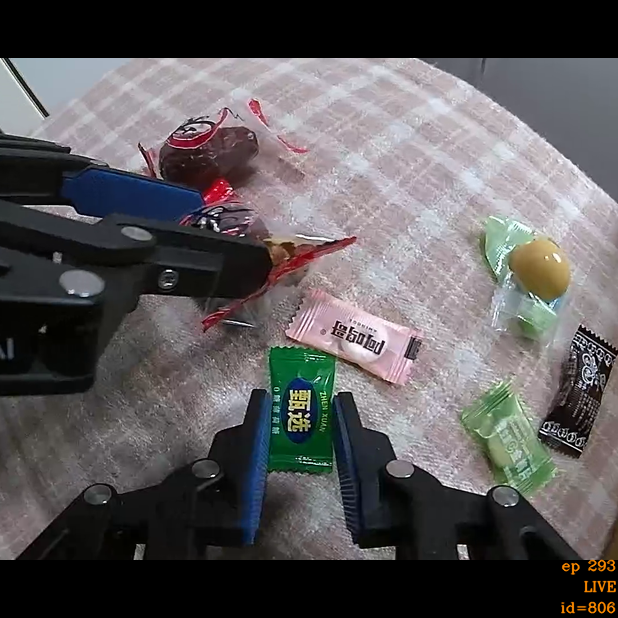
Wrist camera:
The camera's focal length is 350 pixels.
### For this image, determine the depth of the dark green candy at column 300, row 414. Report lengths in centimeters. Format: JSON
{"answer_cm": 11.9}

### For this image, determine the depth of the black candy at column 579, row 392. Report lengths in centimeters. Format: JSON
{"answer_cm": 11.0}

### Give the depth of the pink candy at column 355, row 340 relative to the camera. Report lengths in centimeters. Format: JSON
{"answer_cm": 13.0}

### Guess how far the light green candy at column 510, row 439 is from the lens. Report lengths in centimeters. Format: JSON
{"answer_cm": 11.2}

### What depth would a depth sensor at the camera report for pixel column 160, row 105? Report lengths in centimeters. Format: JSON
{"answer_cm": 19.5}

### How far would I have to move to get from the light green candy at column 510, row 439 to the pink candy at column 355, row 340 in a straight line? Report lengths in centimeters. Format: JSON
{"answer_cm": 7.3}

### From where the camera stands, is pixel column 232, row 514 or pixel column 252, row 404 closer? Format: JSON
{"answer": "pixel column 232, row 514"}

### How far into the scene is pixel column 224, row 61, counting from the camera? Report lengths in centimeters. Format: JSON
{"answer_cm": 20.7}

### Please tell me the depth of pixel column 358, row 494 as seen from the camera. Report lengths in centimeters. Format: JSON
{"answer_cm": 7.3}

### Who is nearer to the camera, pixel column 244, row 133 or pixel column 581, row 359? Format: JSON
{"answer": "pixel column 581, row 359"}

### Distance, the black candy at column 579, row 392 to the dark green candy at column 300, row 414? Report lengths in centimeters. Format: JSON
{"answer_cm": 11.3}

